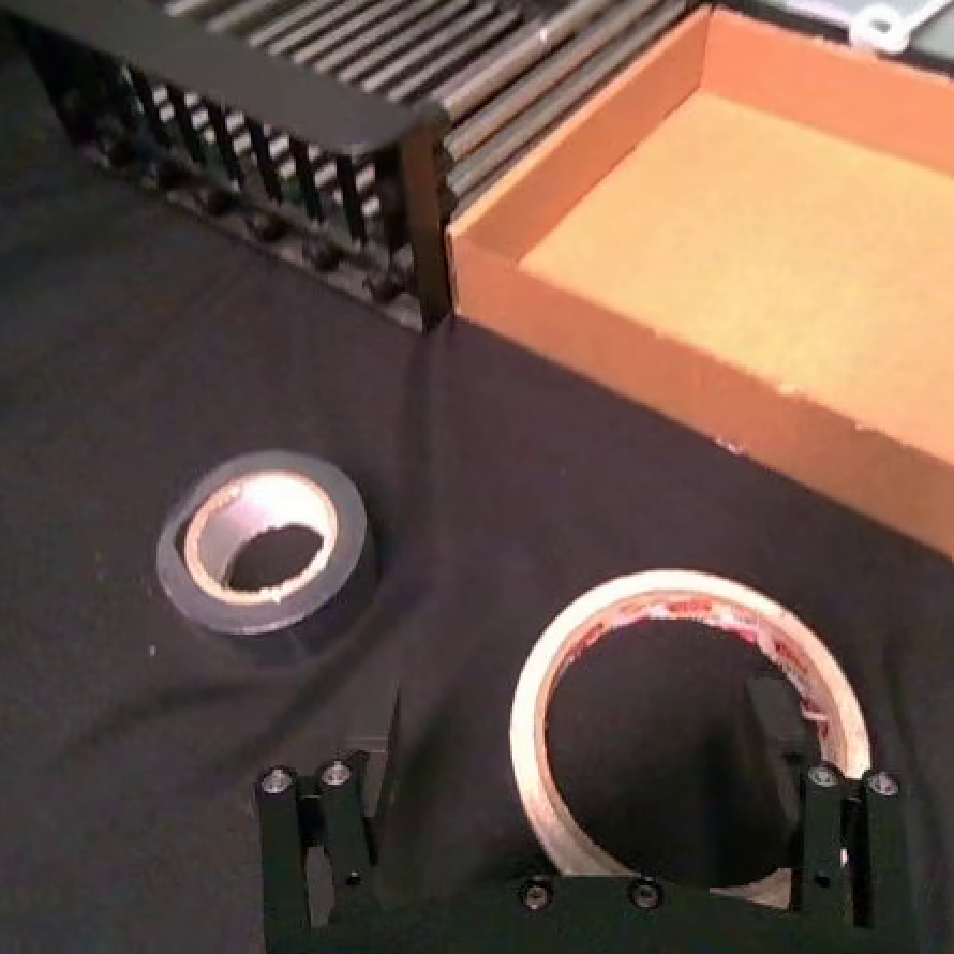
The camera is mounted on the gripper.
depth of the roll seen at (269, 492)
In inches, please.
approx. 10.0 in
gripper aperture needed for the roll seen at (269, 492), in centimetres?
approx. 5.7 cm
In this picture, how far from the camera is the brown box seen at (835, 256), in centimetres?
approx. 33.9 cm
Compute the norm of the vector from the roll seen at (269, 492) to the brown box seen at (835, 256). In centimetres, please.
approx. 23.5 cm
